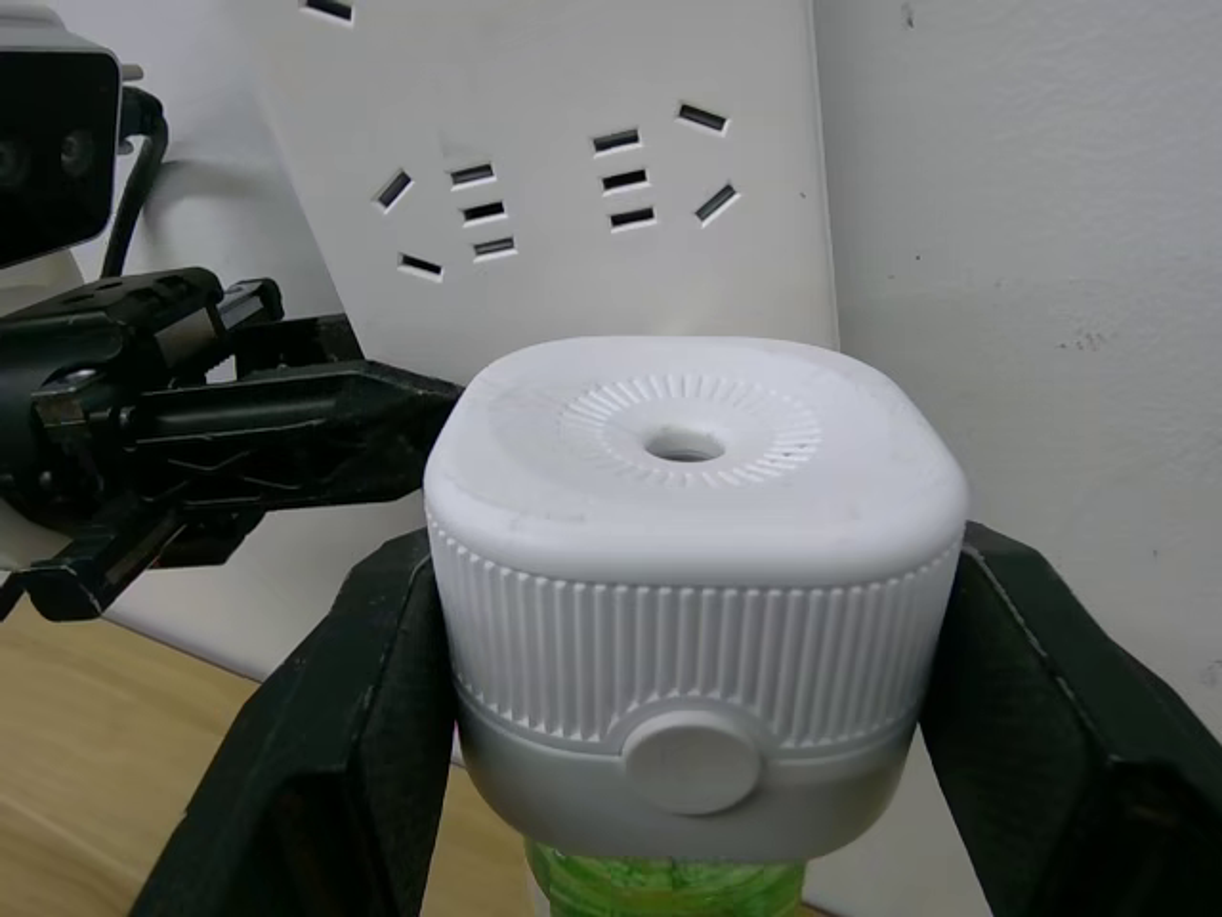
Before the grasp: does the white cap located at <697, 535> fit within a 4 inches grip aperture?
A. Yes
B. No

A

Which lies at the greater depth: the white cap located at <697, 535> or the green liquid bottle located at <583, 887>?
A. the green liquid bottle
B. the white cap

A

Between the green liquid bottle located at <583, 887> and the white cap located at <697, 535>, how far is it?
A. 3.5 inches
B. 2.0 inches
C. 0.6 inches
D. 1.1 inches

B

